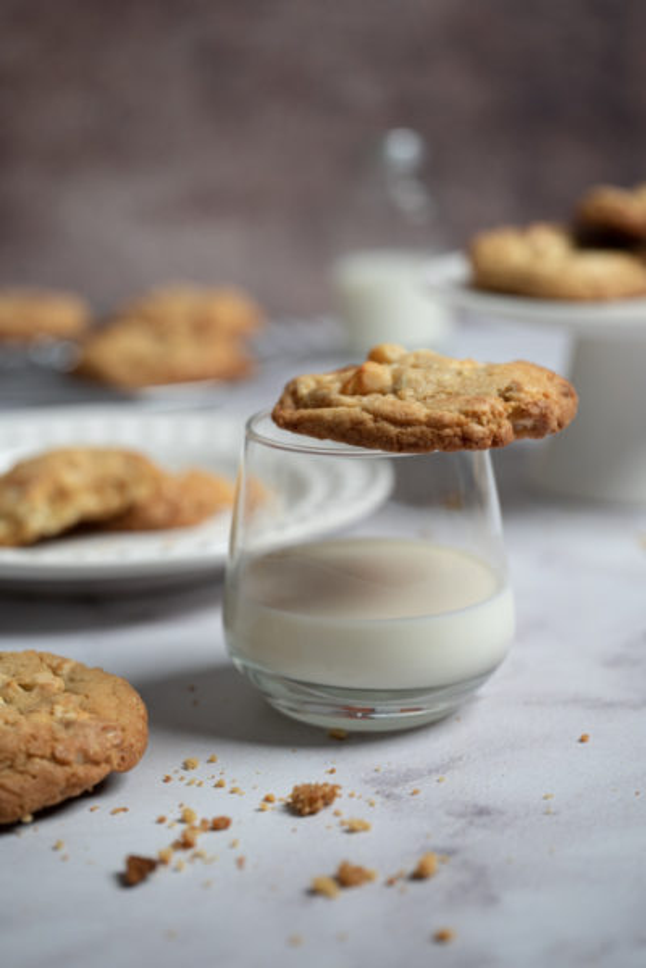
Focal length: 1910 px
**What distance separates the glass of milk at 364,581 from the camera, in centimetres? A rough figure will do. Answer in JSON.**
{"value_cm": 57}

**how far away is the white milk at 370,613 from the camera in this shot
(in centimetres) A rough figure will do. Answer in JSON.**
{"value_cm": 56}

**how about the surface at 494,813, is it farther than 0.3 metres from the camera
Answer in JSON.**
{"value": true}

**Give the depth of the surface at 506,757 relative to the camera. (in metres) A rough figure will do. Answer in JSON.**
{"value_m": 0.57}

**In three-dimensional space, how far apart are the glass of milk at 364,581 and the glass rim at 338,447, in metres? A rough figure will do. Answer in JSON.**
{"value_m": 0.04}

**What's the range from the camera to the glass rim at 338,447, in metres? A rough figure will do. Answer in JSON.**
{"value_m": 0.55}

